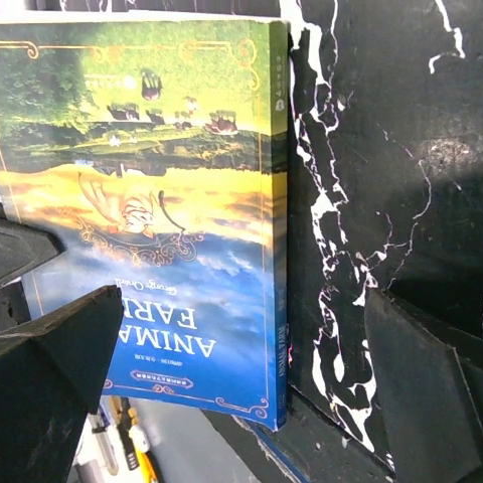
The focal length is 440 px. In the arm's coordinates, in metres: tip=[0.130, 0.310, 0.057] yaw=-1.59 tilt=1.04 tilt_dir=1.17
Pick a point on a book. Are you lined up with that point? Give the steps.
Book: pixel (132, 103)
Where the gripper would land, going straight down: (333, 260)
Offset right in the picture ≈ -0.080 m
Offset up in the picture ≈ 0.049 m
Picture right, in the arm's axes = (cos(yaw), sin(yaw)) = (cos(-1.59), sin(-1.59)) = (-0.019, -1.000)
Picture up, in the arm's axes = (-sin(yaw), cos(yaw)) = (1.000, -0.019)
Move = offset right × picture right + offset up × picture up = -0.080 × (-0.019, -1.000) + 0.049 × (1.000, -0.019) = (0.051, 0.079) m
Target = tip + move = (0.130, 0.310) + (0.051, 0.079) = (0.181, 0.389) m
Distance to move = √(0.051² + 0.079²) = 0.094 m
Lined up (within 0.02 m)? 0.094 ≥ 0.02, so no
